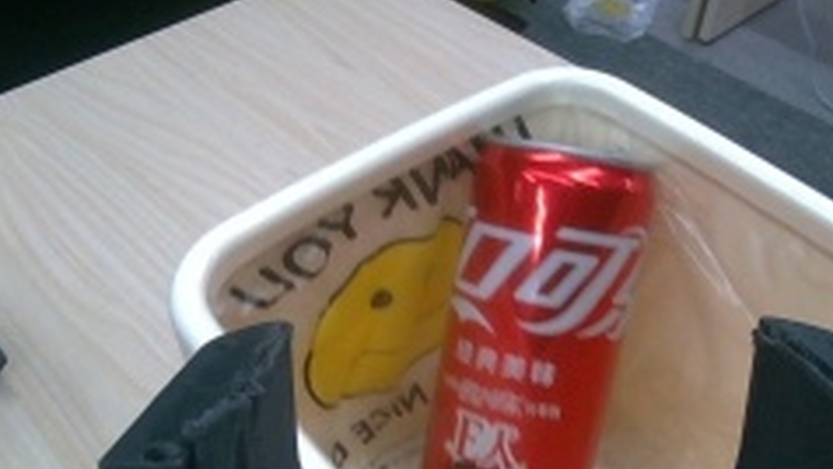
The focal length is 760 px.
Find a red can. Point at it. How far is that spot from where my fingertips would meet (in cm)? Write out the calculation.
Where the fingertips would meet: pixel (509, 373), depth ≈ 11.2 cm
Red can: pixel (533, 362), depth ≈ 22.2 cm
Ahead = object depth - fingertip depth = 22.2 - 11.2 = 11.0 cm
Right of the fingertips ≈ 1.6 cm
Down from the fingertips ≈ 0.5 cm
Straight-line distance = √(ahead² + right² + down²) = √(11.0² + 1.6² + 0.5²) = 11.1 cm
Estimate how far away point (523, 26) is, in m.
1.72
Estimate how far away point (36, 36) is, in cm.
94.8
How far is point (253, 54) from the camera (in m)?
0.51
